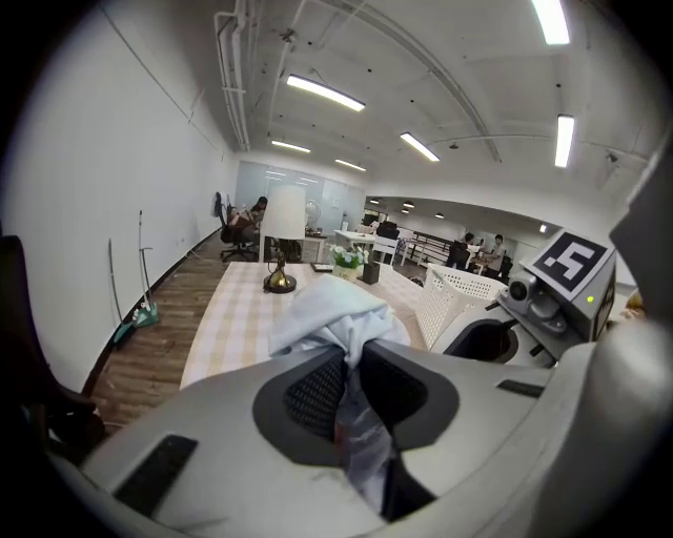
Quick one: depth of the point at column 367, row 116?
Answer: About 291.1 cm.
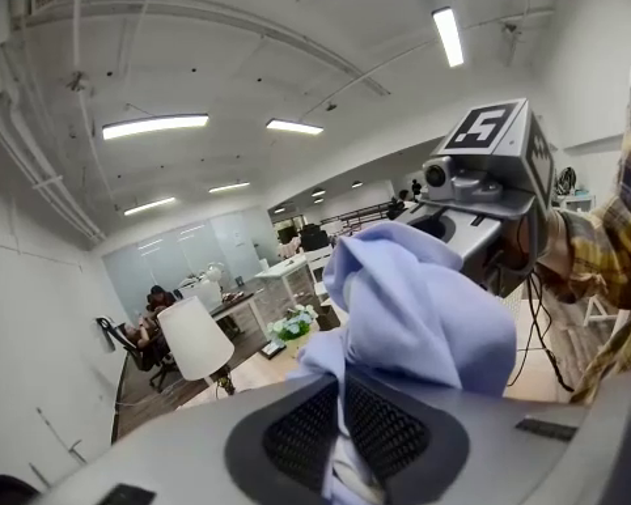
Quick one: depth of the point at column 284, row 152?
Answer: About 544.9 cm.
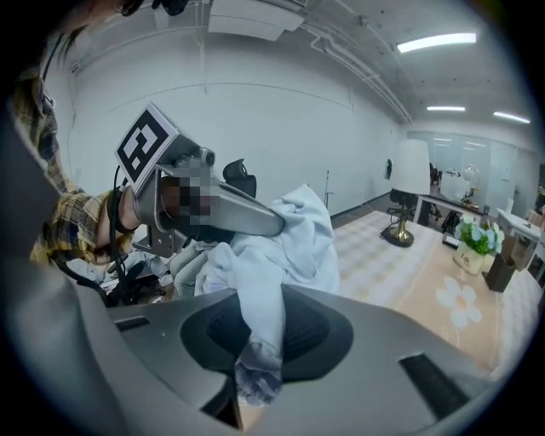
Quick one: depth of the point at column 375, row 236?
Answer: About 45.0 cm.
